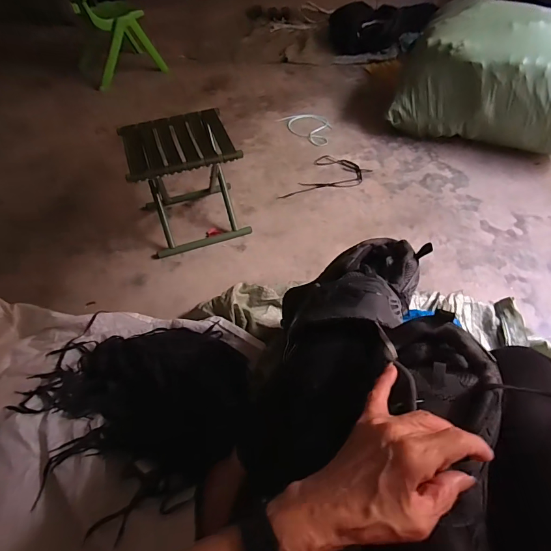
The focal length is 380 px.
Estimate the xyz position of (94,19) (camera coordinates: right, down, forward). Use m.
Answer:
(-0.898, -1.266, 1.862)

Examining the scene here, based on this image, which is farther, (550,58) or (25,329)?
(550,58)

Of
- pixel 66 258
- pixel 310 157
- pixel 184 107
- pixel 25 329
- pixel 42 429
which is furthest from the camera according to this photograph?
pixel 184 107

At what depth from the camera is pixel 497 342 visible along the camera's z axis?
0.91 metres

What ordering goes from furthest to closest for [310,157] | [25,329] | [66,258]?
[310,157] → [66,258] → [25,329]

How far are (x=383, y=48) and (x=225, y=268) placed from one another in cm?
189.3

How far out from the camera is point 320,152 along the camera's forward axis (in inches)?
60.61

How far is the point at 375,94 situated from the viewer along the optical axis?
1.83 metres

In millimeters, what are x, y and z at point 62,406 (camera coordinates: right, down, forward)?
(-490, 301, 866)

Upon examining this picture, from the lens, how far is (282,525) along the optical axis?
26.3 centimetres

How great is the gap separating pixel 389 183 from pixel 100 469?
1250 millimetres

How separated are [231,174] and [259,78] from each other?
2.934 ft

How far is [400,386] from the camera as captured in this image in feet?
1.13

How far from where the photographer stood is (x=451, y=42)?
1342 mm

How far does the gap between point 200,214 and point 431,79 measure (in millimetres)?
991

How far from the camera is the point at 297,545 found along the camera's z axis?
255 millimetres

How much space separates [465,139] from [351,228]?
699mm

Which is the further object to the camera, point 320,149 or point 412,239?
point 320,149

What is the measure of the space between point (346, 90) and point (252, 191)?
37.09 inches

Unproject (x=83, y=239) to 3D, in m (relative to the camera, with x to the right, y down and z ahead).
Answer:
(-0.649, -0.122, 1.273)

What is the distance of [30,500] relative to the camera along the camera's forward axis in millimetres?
752

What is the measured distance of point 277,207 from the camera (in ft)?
4.40

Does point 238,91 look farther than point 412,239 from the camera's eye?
Yes
